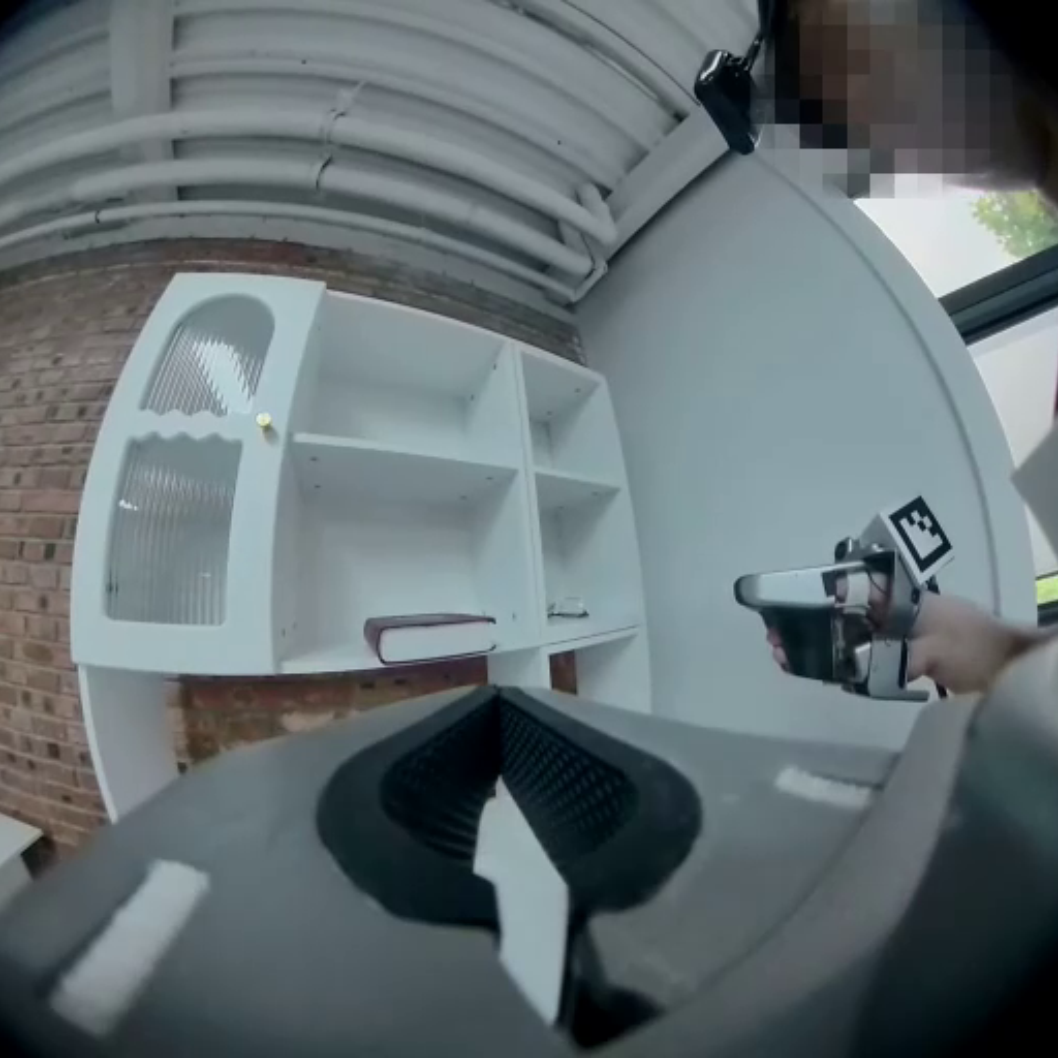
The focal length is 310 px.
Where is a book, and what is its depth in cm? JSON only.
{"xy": [412, 637], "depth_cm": 36.0}
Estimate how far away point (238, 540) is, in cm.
32.0
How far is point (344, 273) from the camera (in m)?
0.802
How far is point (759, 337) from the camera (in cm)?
61.8
